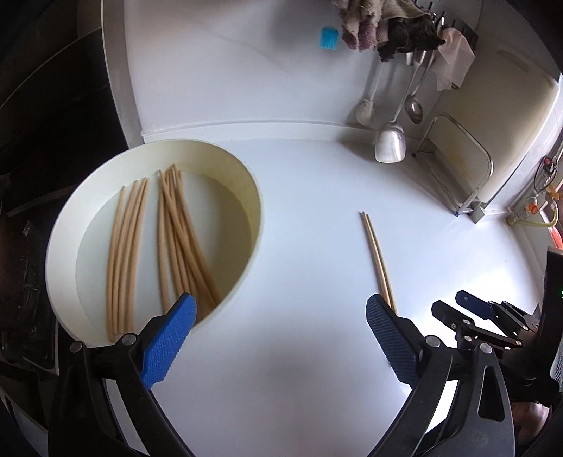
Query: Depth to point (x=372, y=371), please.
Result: Around 7.9 in.
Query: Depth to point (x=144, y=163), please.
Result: Around 10.7 in.
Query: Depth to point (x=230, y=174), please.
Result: Around 10.8 in.
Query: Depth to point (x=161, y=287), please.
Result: Around 8.0 in.
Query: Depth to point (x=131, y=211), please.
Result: Around 10.0 in.
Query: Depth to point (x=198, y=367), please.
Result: Around 7.3 in.
